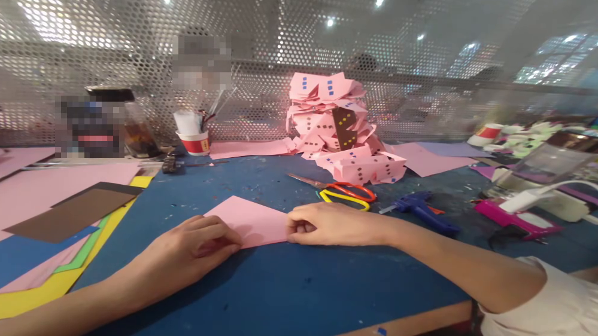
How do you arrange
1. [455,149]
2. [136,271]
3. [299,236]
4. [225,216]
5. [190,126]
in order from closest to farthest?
[136,271], [299,236], [225,216], [190,126], [455,149]

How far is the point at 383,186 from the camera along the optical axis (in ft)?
1.409

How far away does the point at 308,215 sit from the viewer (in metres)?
0.231

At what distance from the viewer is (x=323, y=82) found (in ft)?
1.473

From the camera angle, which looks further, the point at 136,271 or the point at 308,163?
the point at 308,163

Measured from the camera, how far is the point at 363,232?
19.6cm

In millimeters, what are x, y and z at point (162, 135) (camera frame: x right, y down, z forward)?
(-381, -118, 529)

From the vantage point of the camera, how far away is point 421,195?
36.9 cm

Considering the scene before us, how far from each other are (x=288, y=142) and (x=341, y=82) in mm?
241

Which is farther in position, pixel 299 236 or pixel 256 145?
pixel 256 145

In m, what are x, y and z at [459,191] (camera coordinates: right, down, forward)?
(0.369, 0.075, 0.436)

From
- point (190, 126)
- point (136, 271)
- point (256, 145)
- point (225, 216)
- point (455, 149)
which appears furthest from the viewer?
point (455, 149)

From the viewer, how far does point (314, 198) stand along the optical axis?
359mm

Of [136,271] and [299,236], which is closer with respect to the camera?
[136,271]

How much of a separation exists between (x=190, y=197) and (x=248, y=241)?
0.163 m

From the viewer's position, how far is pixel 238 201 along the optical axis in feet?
1.090

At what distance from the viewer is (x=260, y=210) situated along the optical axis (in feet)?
1.031

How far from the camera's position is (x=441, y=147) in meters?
0.715

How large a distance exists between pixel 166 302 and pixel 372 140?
577 mm

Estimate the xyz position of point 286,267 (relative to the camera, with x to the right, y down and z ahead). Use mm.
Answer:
(-16, 166, 218)

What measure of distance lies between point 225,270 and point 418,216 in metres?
0.324

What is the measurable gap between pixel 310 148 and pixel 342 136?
3.94 inches

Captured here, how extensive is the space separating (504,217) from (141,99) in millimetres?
805
